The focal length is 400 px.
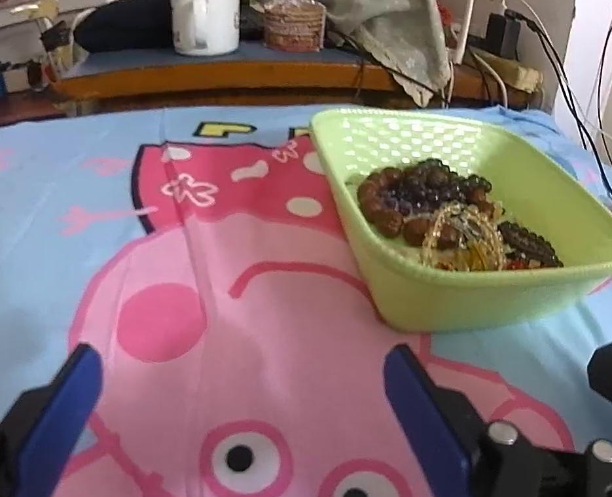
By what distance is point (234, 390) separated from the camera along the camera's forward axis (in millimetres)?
155

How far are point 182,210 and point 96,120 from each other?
217 mm

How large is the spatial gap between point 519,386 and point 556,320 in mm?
62

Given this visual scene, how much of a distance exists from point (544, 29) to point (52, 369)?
27.53 inches

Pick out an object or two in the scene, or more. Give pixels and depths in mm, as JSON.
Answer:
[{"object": "white mug", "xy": [203, 19], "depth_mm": 410}, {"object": "light green plastic basket", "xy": [485, 293], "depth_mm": 159}]

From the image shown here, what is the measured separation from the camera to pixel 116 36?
480 mm

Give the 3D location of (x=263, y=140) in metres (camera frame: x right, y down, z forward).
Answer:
(-0.036, -0.097, 0.351)

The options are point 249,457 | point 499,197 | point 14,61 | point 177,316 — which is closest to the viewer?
point 249,457

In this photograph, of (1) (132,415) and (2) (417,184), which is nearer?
(1) (132,415)

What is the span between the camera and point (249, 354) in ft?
0.56

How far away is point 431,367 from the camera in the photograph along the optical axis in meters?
0.17

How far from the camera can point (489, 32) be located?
0.52m

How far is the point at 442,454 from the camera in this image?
8.0 cm

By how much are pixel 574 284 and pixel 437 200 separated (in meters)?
0.11

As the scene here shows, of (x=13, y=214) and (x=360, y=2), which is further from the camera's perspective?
(x=360, y=2)

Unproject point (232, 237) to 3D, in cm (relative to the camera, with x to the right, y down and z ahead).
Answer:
(-4.2, -0.7, 23.0)

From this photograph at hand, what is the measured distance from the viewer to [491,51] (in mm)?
532

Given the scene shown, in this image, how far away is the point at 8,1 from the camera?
46.17 inches
